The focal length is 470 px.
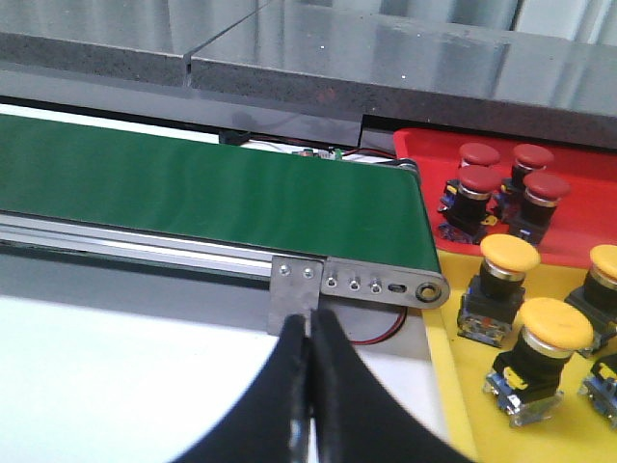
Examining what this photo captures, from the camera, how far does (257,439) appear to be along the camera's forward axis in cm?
6.5

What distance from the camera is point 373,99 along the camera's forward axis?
0.573 meters

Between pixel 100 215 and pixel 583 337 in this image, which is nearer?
pixel 583 337

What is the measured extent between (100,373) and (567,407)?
297 mm

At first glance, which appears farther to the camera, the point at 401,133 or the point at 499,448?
the point at 401,133

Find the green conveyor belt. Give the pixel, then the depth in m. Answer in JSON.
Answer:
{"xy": [194, 188], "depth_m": 0.356}

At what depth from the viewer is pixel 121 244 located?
0.308 meters

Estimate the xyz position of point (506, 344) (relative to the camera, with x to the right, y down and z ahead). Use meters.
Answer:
(0.146, 0.090, 0.347)

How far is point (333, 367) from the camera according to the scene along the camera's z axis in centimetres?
8.6

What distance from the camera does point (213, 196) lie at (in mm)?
350

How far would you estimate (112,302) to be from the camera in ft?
1.136

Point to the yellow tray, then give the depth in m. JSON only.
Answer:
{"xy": [453, 387], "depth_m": 0.284}

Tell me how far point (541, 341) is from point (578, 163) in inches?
15.45

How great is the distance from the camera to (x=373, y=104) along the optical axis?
57.7 cm

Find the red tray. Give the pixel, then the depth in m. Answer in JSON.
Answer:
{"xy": [424, 145], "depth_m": 0.596}

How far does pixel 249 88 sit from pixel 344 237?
0.328m

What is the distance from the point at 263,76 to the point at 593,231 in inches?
15.74

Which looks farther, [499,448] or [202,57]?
[202,57]

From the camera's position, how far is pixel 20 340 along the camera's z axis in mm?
309

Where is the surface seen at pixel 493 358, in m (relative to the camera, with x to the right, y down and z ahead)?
(0.133, 0.097, 0.338)
